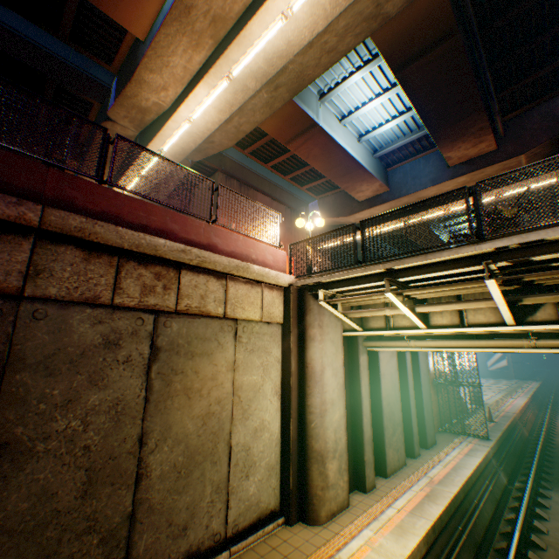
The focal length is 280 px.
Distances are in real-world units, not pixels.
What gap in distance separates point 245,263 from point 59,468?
16.6 ft

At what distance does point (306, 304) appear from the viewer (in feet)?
26.6

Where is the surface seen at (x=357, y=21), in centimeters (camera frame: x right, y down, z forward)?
(219, -722, 782)

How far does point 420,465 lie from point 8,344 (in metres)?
12.6

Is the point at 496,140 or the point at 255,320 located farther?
the point at 496,140

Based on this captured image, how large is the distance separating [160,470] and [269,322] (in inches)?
156

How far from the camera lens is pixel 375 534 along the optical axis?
21.3 feet

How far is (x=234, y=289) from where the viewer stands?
701cm

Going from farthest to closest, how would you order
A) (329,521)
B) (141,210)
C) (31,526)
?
(329,521), (141,210), (31,526)

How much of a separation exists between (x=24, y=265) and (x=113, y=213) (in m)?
1.74

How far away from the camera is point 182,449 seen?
18.1ft

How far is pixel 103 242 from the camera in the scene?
4918 mm

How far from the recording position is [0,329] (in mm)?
3973

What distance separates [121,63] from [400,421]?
18.0m

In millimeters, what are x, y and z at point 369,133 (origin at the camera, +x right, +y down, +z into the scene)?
(4750, -7762, 14828)

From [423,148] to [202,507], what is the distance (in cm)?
1888

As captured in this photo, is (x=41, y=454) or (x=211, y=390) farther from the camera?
(x=211, y=390)

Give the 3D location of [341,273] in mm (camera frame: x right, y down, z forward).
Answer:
(1603, -148, 7277)

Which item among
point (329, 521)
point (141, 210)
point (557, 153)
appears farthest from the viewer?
point (557, 153)

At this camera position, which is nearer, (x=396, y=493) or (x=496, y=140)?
(x=396, y=493)

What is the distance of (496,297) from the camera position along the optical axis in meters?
5.38

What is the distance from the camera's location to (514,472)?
1321cm

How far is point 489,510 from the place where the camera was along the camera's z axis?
9609 millimetres
